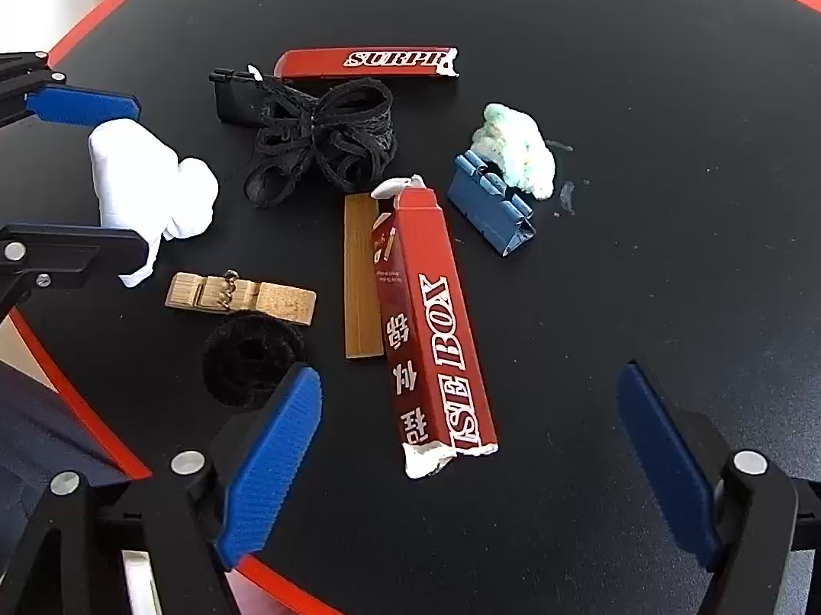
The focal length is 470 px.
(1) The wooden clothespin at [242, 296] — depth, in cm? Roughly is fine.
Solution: roughly 14 centimetres
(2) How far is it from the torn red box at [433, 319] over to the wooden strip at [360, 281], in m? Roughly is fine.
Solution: roughly 0.03 metres
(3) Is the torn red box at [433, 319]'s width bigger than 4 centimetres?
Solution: no
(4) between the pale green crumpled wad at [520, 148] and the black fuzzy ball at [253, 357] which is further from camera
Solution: the pale green crumpled wad
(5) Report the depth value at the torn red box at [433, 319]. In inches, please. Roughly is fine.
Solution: roughly 5 inches
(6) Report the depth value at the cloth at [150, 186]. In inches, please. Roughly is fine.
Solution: roughly 5 inches
